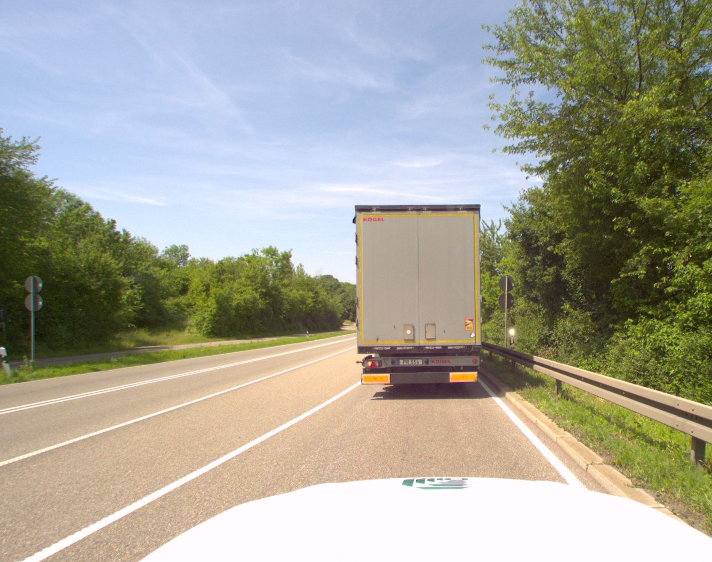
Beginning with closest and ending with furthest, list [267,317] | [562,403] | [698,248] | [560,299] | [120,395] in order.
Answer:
[562,403] < [698,248] < [120,395] < [560,299] < [267,317]

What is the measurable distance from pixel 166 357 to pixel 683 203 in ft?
74.7

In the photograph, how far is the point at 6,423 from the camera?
7.59 meters

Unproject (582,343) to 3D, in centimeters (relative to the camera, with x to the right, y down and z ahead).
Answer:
(757, 202, 1233)

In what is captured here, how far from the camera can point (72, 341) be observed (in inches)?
1082

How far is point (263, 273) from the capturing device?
5723 cm

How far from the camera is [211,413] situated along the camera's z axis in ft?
24.7

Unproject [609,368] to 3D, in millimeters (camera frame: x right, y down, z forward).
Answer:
(6090, 2035, 8700)

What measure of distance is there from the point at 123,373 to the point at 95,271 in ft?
60.1

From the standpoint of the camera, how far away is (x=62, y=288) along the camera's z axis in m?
28.0

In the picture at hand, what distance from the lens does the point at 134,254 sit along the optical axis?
51457mm

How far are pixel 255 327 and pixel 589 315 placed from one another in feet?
149

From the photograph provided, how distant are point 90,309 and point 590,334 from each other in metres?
30.0

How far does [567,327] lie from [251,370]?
11374 millimetres

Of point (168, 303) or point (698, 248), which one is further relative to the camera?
point (168, 303)

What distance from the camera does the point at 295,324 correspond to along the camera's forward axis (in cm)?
7338

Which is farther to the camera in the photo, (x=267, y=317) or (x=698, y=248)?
(x=267, y=317)

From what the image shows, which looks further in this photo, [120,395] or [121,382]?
[121,382]

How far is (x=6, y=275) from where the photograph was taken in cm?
2388

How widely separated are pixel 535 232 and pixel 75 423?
44.1ft

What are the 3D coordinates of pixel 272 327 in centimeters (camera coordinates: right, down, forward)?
(-1118, 663, 6024)

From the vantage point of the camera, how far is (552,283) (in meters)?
14.4

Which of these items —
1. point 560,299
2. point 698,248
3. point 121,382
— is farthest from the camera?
point 560,299
